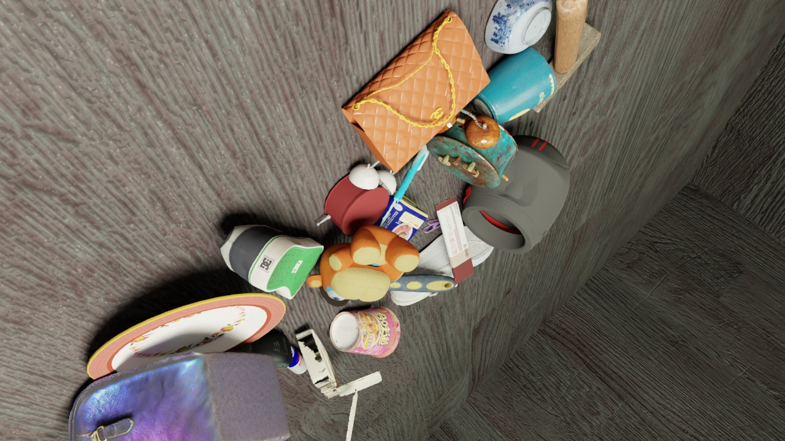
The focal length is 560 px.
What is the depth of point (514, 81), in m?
0.80
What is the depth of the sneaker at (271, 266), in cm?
70.3
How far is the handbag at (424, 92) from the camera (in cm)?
68.4
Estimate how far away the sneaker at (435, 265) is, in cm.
111.8
